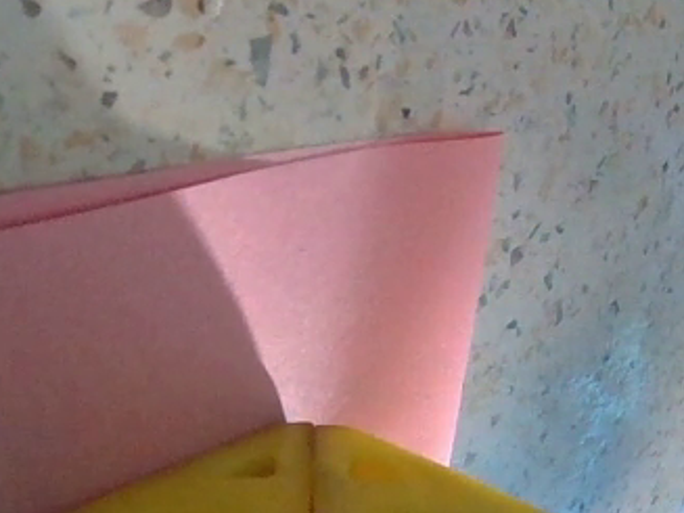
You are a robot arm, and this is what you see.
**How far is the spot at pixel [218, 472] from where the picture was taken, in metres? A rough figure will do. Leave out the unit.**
0.08

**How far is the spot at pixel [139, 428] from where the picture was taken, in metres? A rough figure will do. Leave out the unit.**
0.08

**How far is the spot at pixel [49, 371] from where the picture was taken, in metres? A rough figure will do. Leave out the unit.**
0.07

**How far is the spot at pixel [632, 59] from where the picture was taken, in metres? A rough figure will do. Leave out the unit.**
0.13

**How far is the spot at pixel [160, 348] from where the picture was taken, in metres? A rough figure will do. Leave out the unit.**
0.07

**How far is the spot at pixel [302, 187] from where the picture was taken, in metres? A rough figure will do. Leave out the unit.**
0.08

